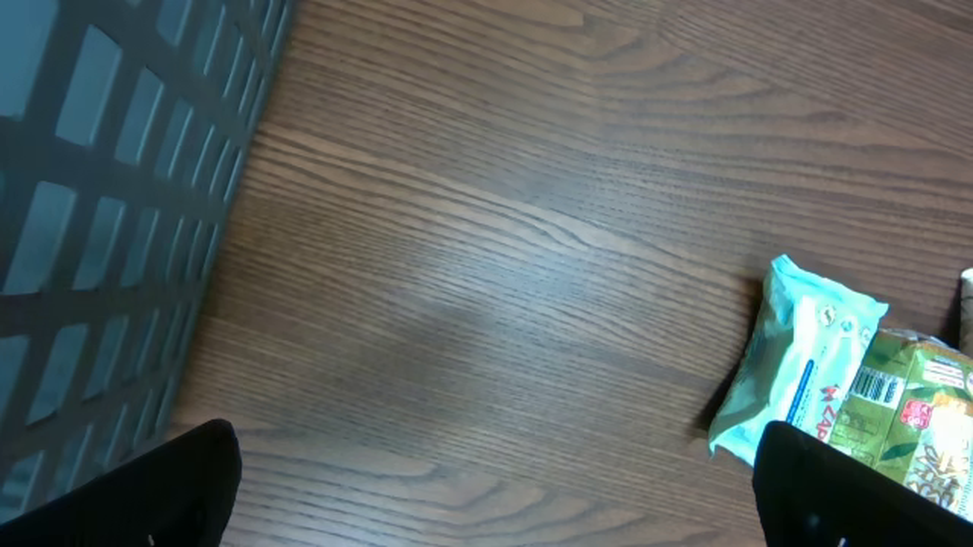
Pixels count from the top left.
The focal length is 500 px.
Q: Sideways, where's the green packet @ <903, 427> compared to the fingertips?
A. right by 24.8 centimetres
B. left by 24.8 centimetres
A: A
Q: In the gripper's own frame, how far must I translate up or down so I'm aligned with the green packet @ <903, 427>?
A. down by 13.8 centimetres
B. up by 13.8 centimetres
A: A
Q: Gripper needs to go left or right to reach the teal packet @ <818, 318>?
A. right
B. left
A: A
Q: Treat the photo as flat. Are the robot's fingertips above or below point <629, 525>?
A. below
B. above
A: B
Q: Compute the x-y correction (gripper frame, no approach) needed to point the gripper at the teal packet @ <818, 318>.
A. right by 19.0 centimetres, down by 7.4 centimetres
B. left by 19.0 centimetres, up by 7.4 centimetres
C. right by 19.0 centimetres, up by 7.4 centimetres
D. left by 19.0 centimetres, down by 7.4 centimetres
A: A
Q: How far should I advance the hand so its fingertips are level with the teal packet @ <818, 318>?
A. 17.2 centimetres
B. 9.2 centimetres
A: A
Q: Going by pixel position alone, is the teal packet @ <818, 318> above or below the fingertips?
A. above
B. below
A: A
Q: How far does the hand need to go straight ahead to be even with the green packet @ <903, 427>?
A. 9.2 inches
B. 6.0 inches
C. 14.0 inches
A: B
